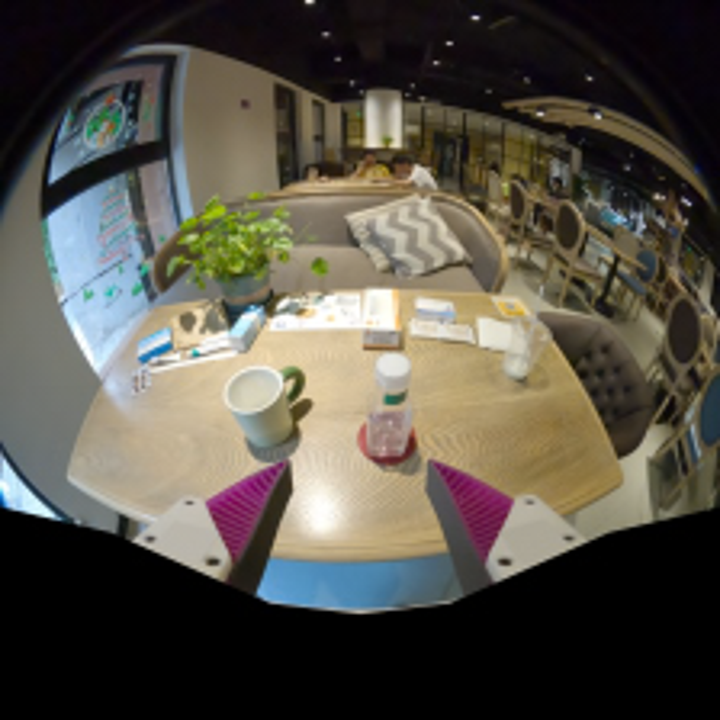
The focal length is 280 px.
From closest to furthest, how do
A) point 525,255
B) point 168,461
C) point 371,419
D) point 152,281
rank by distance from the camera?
point 371,419, point 168,461, point 152,281, point 525,255

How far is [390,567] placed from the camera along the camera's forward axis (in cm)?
80.5

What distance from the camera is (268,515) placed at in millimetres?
104

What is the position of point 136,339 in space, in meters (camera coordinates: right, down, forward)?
(-0.641, -0.057, 0.609)

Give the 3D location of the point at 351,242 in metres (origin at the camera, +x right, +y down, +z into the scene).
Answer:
(-0.048, -0.656, 1.492)

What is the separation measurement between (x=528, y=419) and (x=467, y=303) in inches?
14.81

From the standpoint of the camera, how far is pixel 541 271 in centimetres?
265.4

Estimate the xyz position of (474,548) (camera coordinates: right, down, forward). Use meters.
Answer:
(0.038, 0.064, 0.073)

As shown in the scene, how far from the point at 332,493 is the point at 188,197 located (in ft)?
6.471

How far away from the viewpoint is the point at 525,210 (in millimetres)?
2150

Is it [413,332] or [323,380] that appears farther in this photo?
[413,332]

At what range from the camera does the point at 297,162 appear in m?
3.651

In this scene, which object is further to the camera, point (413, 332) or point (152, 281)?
point (152, 281)

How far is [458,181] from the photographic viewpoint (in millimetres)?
4881

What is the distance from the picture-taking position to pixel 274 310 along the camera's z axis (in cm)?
67.4

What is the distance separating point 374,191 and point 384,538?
1.607 meters

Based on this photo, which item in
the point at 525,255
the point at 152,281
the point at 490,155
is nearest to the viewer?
the point at 152,281

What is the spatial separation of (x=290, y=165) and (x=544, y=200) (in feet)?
12.769

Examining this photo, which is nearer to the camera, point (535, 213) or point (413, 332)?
point (413, 332)

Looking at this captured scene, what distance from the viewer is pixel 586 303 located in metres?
2.205

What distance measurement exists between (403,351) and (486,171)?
6.233 metres

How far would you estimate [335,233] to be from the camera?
1.471 metres

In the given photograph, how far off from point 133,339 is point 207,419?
0.456 m
